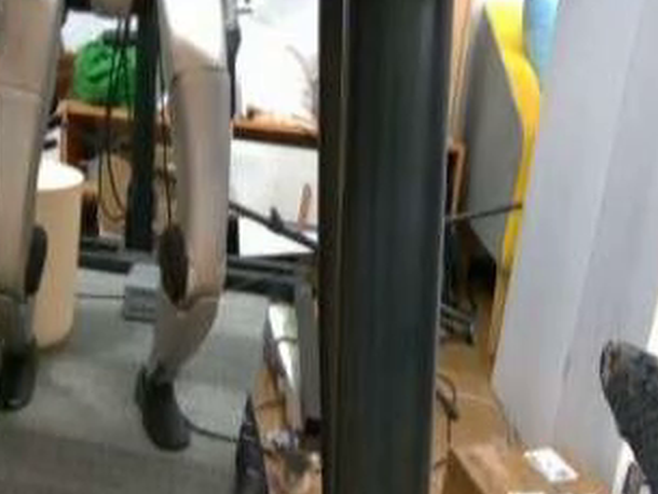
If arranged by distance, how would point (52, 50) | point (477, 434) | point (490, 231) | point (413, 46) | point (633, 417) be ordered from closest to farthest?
point (633, 417)
point (413, 46)
point (52, 50)
point (477, 434)
point (490, 231)

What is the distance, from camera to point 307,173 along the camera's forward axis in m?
2.319

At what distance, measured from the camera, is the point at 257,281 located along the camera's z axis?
75.67 inches

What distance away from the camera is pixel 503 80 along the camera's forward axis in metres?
2.083

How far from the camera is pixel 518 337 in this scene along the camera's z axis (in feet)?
5.605

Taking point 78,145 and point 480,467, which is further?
point 78,145

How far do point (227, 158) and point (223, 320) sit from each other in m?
0.684

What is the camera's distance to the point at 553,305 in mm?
1554

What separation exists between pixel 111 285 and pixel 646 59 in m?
1.208

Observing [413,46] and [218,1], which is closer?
[413,46]

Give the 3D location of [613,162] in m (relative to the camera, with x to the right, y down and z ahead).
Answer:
(0.500, -0.107, 1.354)

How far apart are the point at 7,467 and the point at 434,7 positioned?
0.974 meters

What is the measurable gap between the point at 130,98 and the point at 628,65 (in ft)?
4.749

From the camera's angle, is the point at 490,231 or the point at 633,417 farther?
the point at 490,231

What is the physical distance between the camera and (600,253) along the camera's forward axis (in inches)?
53.01

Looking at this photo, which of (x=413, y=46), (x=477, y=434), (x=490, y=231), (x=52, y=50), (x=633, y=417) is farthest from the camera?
(x=490, y=231)

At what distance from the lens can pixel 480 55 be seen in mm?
2299

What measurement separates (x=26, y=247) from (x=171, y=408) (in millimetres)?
331

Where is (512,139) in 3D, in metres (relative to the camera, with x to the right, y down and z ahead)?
(0.472, -0.207, 1.965)

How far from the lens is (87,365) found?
4.435ft

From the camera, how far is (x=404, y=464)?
32.4 cm

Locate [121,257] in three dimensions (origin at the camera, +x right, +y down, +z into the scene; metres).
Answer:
(-0.566, 0.020, 1.857)

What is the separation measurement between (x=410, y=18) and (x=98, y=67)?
2051mm
